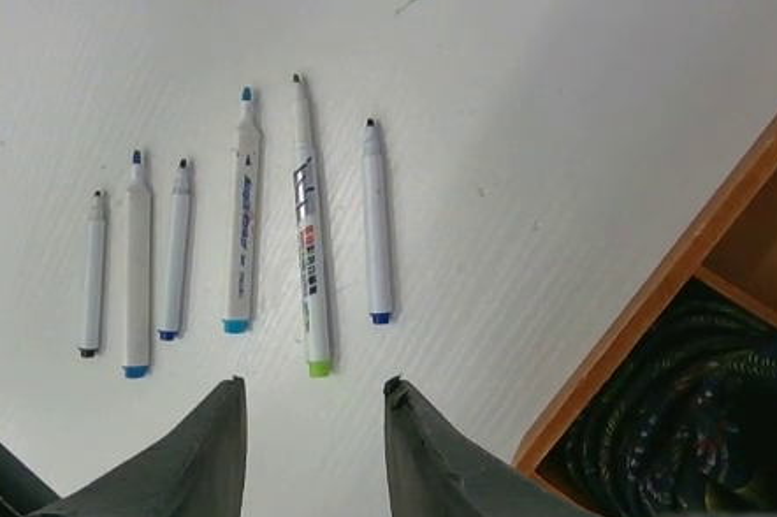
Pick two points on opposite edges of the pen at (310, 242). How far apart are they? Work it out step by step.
Actual size: about 13.2 cm
Edge pixels: (299, 76), (320, 377)
Apparent size = sqrt((320 - 299)^2 + (377 - 76)^2) = 302 px
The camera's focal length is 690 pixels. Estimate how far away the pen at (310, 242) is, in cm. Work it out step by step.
Depth = focal length * actual size / apparent size = 690 * 13.2 / 302 = 30.2 cm
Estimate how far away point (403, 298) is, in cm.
29.3
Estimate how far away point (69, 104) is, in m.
0.351
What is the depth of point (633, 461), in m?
0.215
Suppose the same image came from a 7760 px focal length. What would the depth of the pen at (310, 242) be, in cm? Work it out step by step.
Depth = focal length * actual size / apparent size = 7760 * 13.2 / 302 = 339.2 cm
